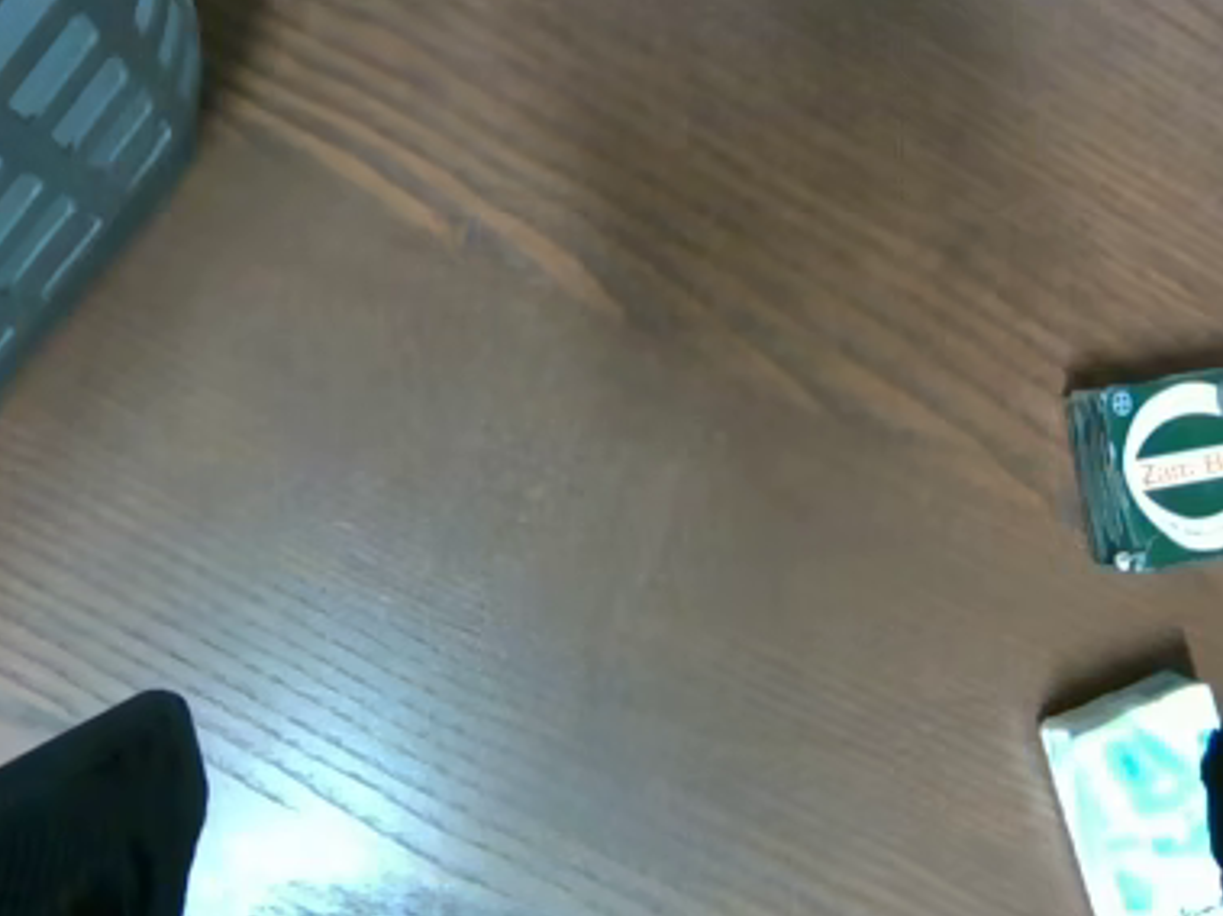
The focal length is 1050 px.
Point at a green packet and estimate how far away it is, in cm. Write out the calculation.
Location: (1179, 462)
Edges: (1162, 377), (1194, 558)
Apparent size = sqrt((1194 - 1162)^2 + (558 - 377)^2) = 184 px
True size ≈ 6.0 cm
Depth = focal length * true size / apparent size = 1050 * 6.0 / 184 = 34.2 cm
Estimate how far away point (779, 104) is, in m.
0.363
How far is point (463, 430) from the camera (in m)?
0.335
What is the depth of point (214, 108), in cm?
33.3
